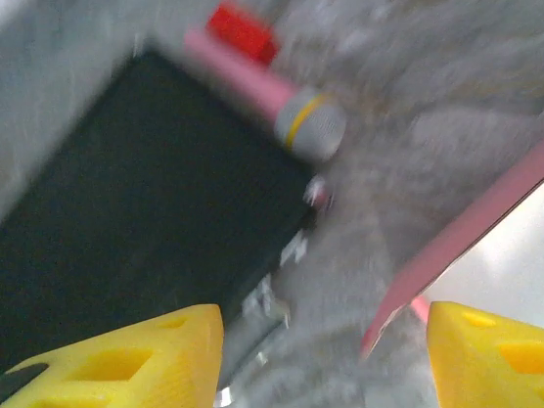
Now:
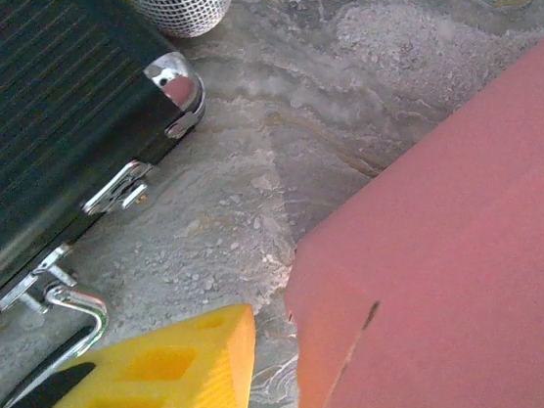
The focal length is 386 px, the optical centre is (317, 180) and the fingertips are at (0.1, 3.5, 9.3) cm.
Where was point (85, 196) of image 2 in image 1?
[280, 254]
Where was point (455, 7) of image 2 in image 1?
[497, 103]
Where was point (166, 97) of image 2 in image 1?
[313, 208]
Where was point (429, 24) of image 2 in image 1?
[478, 119]
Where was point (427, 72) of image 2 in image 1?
[479, 152]
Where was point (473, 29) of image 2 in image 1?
[513, 116]
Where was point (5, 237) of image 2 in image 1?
[248, 274]
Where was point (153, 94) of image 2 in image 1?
[307, 205]
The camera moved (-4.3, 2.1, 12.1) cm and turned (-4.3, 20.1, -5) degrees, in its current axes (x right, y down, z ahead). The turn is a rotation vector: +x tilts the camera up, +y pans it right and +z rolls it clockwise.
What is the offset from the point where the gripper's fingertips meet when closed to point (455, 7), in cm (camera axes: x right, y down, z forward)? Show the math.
Same point in image 1: (497, 103)
Lens distortion: small
Corrected for the turn = (497, 103) rotated by (4.3, -20.1, 5) degrees = (358, 90)
Shift in x = 358 − 455 = -97 px
Pixels from centre = 358 − 317 = 41 px
Depth = (focal length × move right − pixels from centre × move ahead) / shift = (386 × (-4.3) − 41 × 12.1) / (-97) = (-1659.8 − 496.1) / (-97) = -2155.9 / (-97) = 22.2 cm
Right of the camera = (x − centre x) × depth / focal length = (455 − 317) × 22.2 / 386 = 7.9 cm
Down from the camera = (y − centre y) × depth / focal length = (7 − 180) × 22.2 / 386 = -9.9 cm
Offset = (right, down, depth) − fingertips = (7.9, -9.9, 22.2) − (0.1, 3.5, 9.3) = (7.8, -13.4, 12.9) cm
Would the fingertips close on that exact spot? no
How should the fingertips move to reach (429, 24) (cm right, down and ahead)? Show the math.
Same point in image 1: (478, 119)
Lens distortion: small
Corrected for the turn = (478, 119) rotated by (4.3, -20.1, 5) degrees = (341, 102)
Shift in x = 341 − 429 = -88 px
Pixels from centre = 341 − 317 = 24 px
Depth = (focal length × move right − pixels from centre × move ahead) / shift = (386 × (-4.3) − 24 × 12.1) / (-88) = (-1659.8 − 290.4) / (-88) = -1950.2 / (-88) = 22.2 cm
Right of the camera = (x − centre x) × depth / focal length = (429 − 317) × 22.2 / 386 = 6.4 cm
Down from the camera = (y − centre y) × depth / focal length = (24 − 180) × 22.2 / 386 = -9.0 cm
Offset = (right, down, depth) − fingertips = (6.4, -9.0, 22.2) − (0.1, 3.5, 9.3) = (6.3, -12.5, 12.9) cm
Would the fingertips close on that exact spot? no
